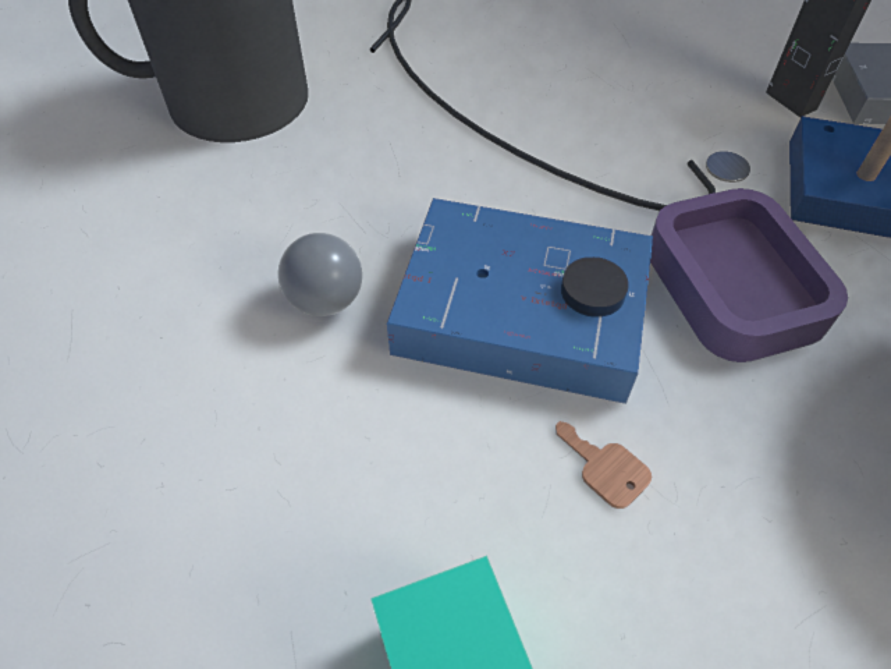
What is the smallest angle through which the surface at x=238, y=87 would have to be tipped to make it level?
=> 90°.
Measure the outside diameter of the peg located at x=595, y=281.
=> 1.2 inches.
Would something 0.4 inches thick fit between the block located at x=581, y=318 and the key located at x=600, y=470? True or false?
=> True.
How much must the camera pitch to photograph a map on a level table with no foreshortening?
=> 36°.
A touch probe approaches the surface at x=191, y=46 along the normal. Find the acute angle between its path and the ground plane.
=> 0°.
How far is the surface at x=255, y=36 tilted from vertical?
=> 0°.
